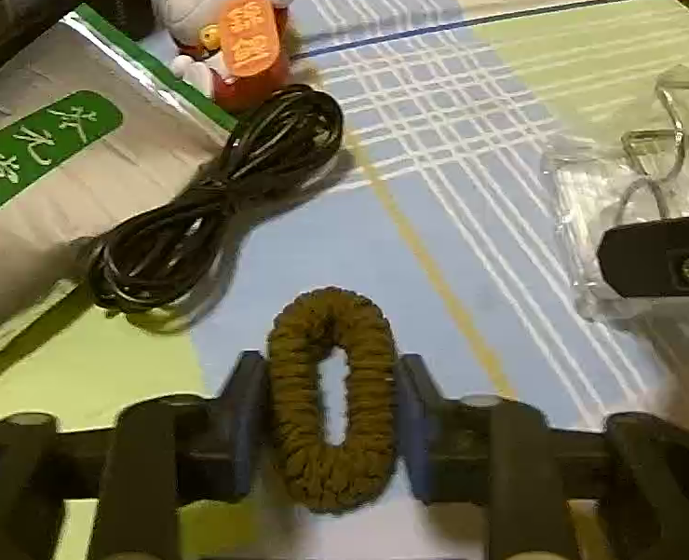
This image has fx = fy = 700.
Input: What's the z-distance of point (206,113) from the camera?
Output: 22.2 cm
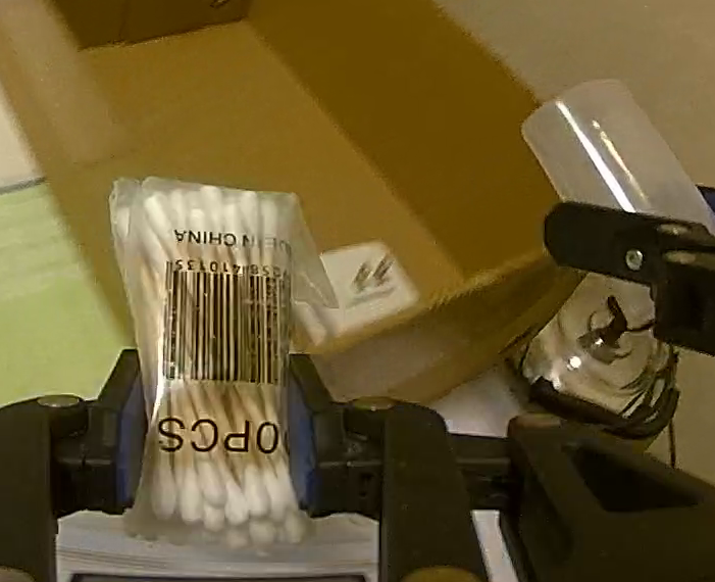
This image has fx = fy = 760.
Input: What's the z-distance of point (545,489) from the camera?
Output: 8.6 cm
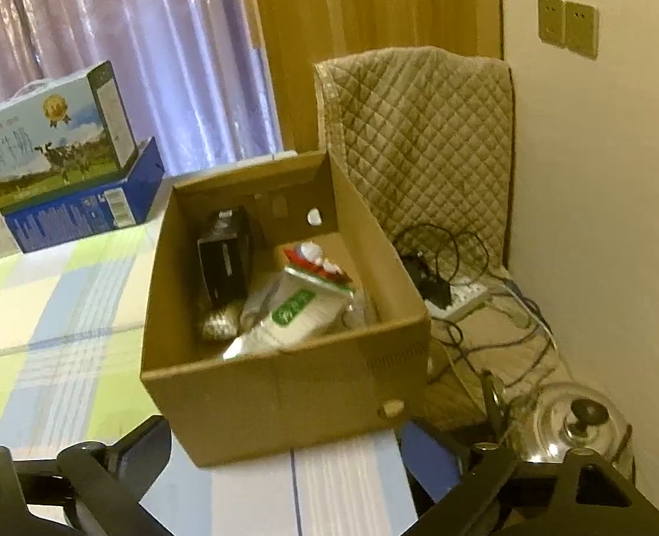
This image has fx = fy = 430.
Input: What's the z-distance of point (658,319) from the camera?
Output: 54.4 cm
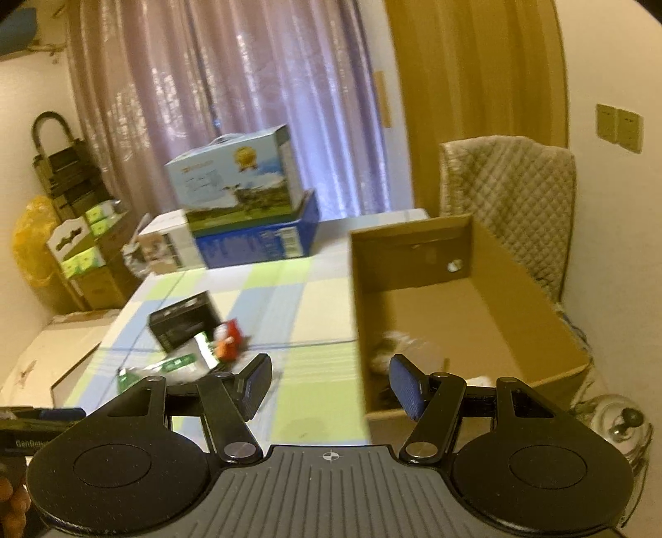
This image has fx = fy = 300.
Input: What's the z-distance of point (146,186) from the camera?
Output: 166.2 cm
